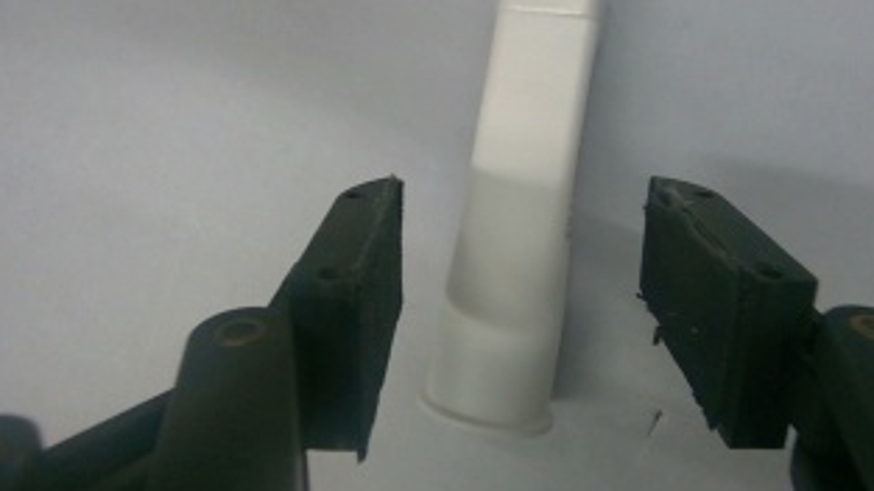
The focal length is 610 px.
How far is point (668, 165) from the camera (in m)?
0.125
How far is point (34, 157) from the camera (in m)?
0.168
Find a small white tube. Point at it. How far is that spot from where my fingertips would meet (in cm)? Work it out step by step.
Where the fingertips would meet: at (518, 224), depth ≈ 11.2 cm
Small white tube: at (529, 135), depth ≈ 11.2 cm
Forward = object depth − fingertip depth = 11.2 − 11.2 = 0.0 cm
Right of the fingertips ≈ 0.2 cm
Down from the fingertips ≈ -1.6 cm
Straight-line distance = √(forward² + right² + down²) = √(0.0² + 0.2² + (-1.6)²) = 1.6 cm
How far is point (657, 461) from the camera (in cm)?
12.4
